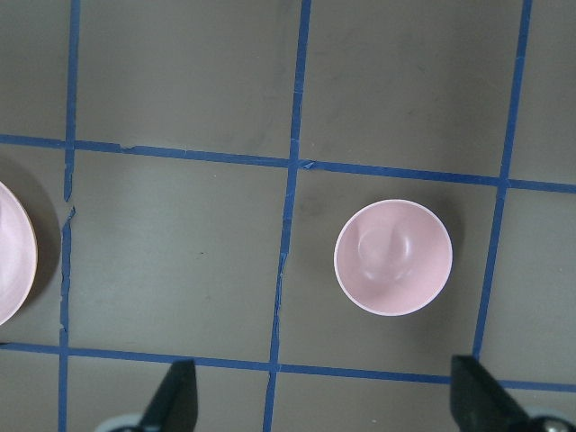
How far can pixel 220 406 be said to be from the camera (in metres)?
0.491

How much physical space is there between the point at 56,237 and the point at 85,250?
0.112ft

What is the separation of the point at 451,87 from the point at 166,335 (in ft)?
1.371

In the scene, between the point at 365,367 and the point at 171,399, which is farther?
the point at 365,367

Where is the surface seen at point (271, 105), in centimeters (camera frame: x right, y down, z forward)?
(-1.9, -11.9, 44.6)

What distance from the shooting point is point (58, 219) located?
0.458 meters

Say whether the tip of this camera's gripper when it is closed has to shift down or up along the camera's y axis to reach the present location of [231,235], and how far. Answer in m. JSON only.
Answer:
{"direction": "up", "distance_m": 0.038}

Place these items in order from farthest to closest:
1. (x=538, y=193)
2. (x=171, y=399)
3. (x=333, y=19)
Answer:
(x=538, y=193) → (x=333, y=19) → (x=171, y=399)

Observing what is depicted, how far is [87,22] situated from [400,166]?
0.362 m

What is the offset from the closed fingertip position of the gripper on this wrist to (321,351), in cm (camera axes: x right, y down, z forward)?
(2.6, 9.8, 32.4)

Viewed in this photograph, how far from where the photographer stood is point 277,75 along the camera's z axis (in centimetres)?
44.2

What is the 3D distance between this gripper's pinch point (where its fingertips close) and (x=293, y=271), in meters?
0.311

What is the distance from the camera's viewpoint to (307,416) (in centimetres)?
49.5

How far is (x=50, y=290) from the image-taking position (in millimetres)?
468

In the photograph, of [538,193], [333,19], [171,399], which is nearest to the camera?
[171,399]

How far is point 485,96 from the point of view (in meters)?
0.449

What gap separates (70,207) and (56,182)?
0.101 ft

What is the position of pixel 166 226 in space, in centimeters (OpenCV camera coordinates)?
(-13.6, 1.0, 46.1)

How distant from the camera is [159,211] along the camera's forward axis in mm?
459

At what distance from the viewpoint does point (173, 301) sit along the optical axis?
0.473 metres

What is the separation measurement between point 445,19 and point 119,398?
556 mm

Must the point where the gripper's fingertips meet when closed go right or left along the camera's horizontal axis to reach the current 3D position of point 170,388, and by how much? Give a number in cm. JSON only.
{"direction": "left", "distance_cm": 4.8}

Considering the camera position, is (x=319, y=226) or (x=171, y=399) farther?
(x=319, y=226)

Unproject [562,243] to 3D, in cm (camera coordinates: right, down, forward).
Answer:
(30.9, 2.9, 47.2)

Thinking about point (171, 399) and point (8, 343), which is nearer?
point (171, 399)

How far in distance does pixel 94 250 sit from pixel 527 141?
0.491 meters

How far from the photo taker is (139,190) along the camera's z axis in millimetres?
455
